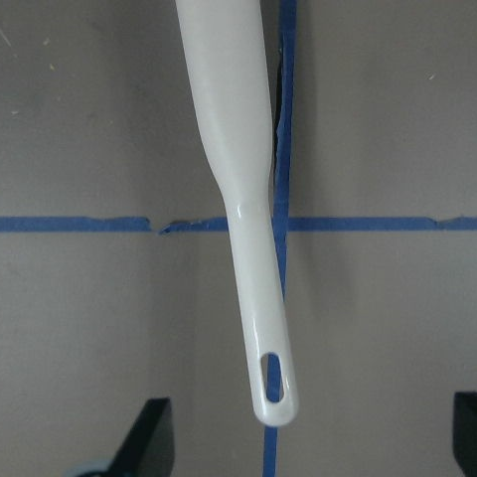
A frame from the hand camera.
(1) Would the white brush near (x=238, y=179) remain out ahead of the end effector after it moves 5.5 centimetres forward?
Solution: yep
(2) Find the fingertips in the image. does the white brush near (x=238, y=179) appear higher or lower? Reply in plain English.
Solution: The white brush near (x=238, y=179) is higher in the image.
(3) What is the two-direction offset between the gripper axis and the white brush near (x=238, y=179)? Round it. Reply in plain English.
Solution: The alignment correction needed for the white brush near (x=238, y=179) in the gripper's own frame is 0.03 metres left and 0.08 metres up.
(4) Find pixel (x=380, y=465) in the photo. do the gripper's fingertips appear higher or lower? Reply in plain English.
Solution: The gripper's fingertips are higher in the photo.
